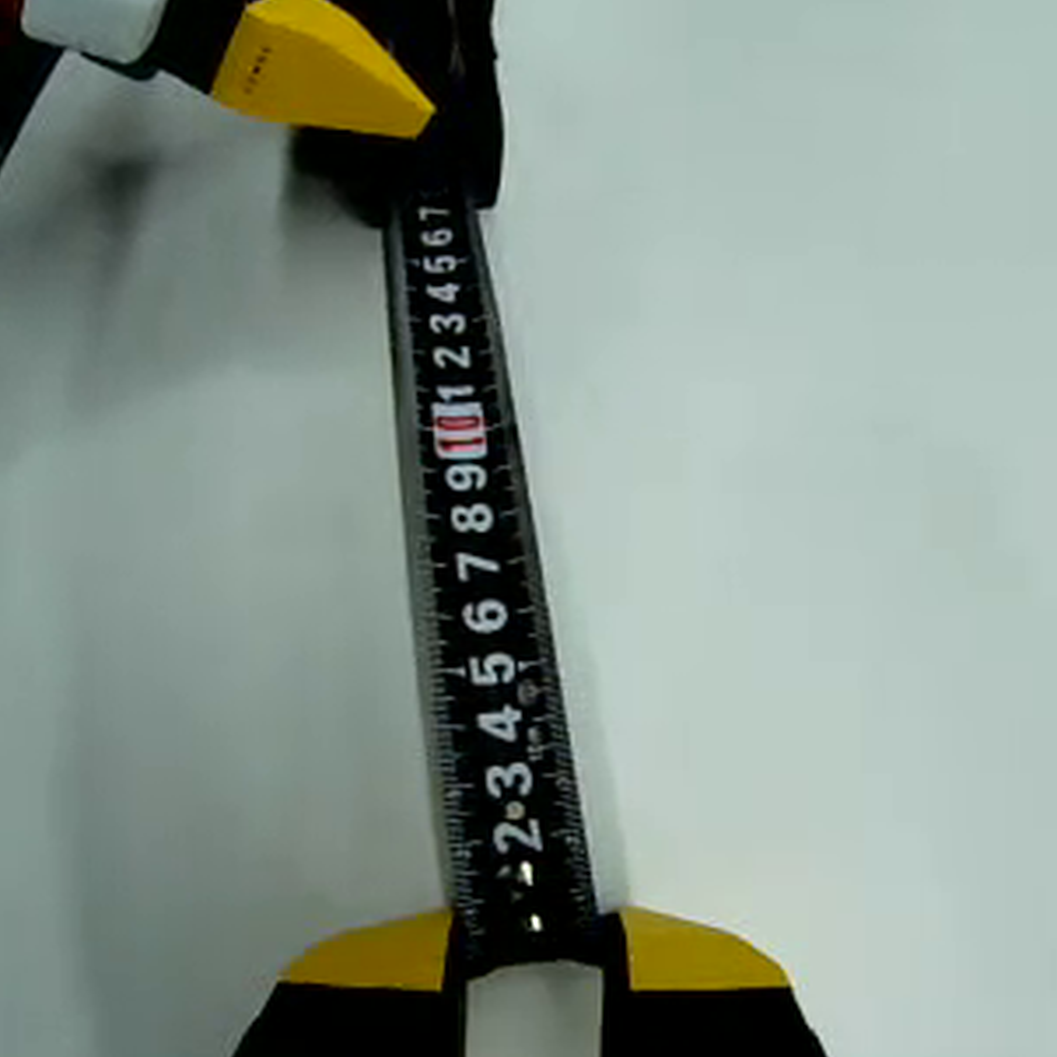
Can the hand, opened 1 centimeter, get around the tape measure?
Options: No | Yes
Answer: No
From where this photo was taken, how far away is the tape measure?
Options: 5 centimeters | 21 centimeters | 11 centimeters | 40 centimeters
Answer: 11 centimeters
